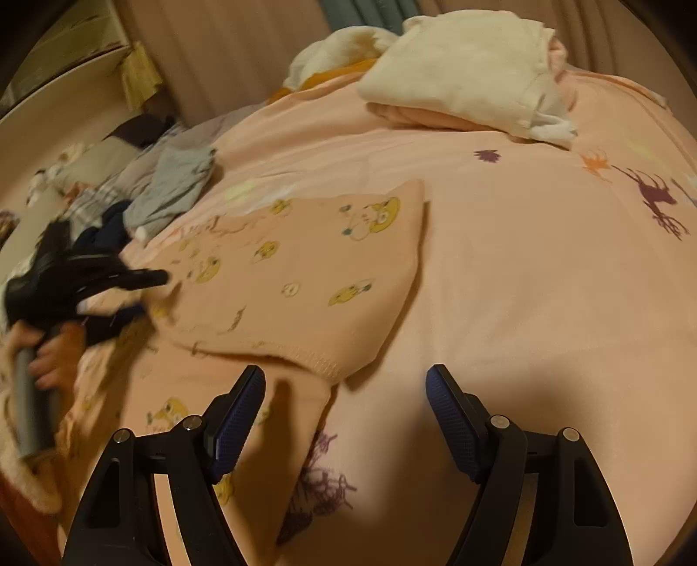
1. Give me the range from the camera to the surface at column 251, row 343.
0.146 metres.
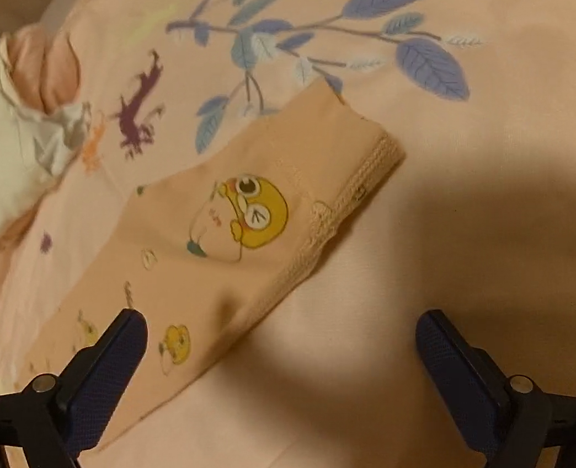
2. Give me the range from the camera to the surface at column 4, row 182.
0.333 metres.
